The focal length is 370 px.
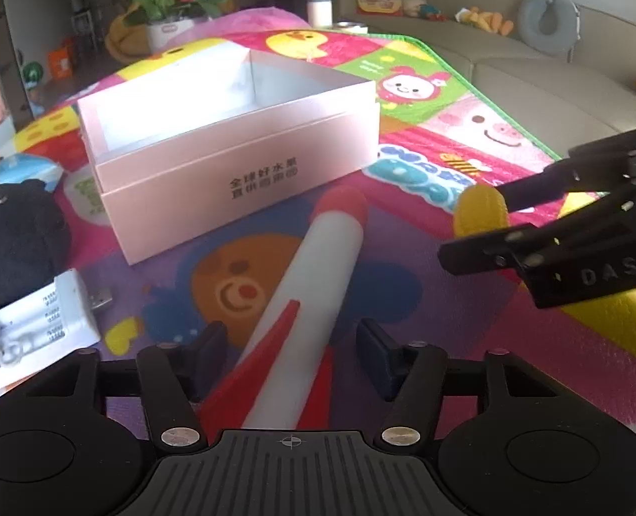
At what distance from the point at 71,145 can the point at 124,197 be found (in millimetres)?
261

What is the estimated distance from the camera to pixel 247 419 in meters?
0.107

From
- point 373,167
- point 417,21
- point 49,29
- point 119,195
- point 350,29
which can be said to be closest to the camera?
point 119,195

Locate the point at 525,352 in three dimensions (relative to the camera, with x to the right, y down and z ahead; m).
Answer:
(0.101, 0.046, 0.157)

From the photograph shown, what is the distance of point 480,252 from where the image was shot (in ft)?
0.492

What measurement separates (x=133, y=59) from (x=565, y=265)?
202.6cm

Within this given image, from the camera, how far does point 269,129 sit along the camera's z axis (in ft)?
0.704

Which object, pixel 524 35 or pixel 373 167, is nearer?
pixel 373 167

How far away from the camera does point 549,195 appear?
186 millimetres

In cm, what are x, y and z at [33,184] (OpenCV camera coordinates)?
(-17.3, -4.3, 17.7)

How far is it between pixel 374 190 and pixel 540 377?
19.7 cm

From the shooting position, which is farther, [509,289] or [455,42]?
[455,42]

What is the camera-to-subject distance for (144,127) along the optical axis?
335mm

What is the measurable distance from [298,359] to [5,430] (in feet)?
0.302

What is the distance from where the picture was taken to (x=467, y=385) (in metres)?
0.090

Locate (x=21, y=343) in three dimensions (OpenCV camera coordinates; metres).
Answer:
(-0.154, 0.049, 0.148)

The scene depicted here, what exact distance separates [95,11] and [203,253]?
5.970 metres

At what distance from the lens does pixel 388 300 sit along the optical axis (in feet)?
0.614

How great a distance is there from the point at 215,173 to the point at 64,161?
0.795 ft

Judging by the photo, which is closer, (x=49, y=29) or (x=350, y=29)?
(x=350, y=29)

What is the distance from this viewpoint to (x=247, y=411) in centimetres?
10.8

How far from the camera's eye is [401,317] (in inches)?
7.03

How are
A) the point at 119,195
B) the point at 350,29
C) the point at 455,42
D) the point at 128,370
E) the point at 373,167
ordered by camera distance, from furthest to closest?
the point at 455,42, the point at 350,29, the point at 373,167, the point at 119,195, the point at 128,370
